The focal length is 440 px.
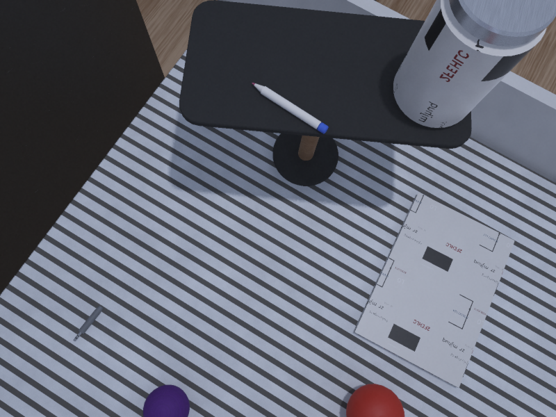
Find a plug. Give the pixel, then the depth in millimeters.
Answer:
(89, 322), 595 millimeters

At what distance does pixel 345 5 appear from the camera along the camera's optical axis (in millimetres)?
607

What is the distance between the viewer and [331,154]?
67.4 centimetres

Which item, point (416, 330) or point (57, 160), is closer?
point (416, 330)

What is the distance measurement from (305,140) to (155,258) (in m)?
0.270

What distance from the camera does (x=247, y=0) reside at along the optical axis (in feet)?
2.327

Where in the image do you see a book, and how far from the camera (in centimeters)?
(435, 289), 62.5 centimeters

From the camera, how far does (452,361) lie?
23.66 inches

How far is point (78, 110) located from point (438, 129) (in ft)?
2.541

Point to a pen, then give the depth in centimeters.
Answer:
[292, 108], 43.3 centimeters

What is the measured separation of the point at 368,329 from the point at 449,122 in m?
0.310

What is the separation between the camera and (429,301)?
62.0 centimetres

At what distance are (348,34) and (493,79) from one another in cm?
17.0

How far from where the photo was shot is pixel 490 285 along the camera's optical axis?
2.068 ft

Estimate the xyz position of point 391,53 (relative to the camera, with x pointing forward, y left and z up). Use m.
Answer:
(0.463, -0.119, 0.162)

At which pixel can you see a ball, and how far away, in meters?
(167, 402), 0.531 meters

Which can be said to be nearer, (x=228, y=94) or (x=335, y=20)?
(x=228, y=94)

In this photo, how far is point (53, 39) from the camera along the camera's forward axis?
0.770 m

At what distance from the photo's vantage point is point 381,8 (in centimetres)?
59.5

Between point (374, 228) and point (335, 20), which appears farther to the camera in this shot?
point (374, 228)

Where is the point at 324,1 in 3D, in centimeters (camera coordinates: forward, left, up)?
(62.1, -6.5, 29.1)
